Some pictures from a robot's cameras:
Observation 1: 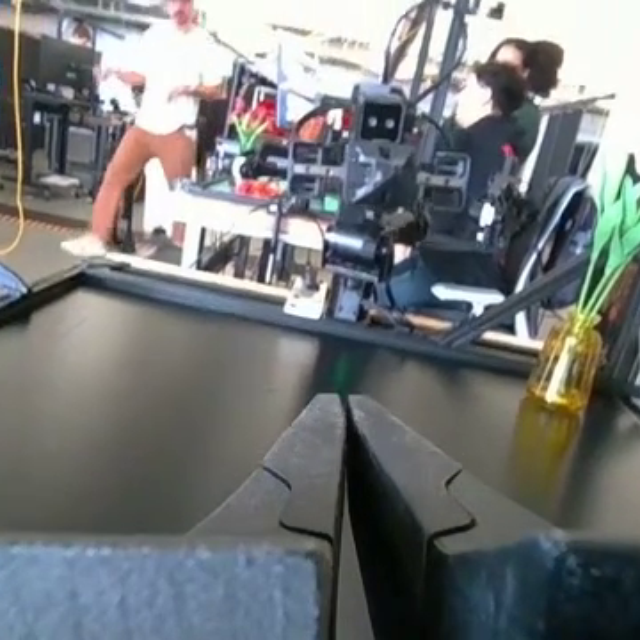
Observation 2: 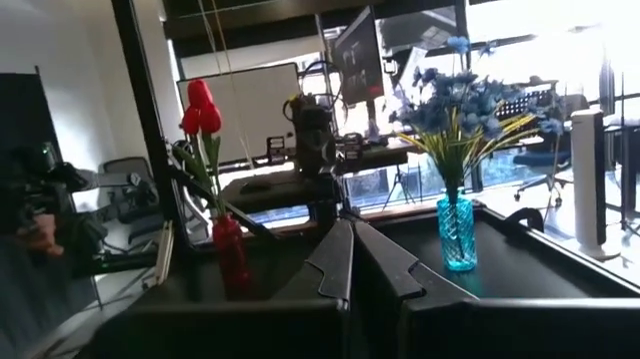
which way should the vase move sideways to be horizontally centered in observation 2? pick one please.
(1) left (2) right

1

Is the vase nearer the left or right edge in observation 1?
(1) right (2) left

1

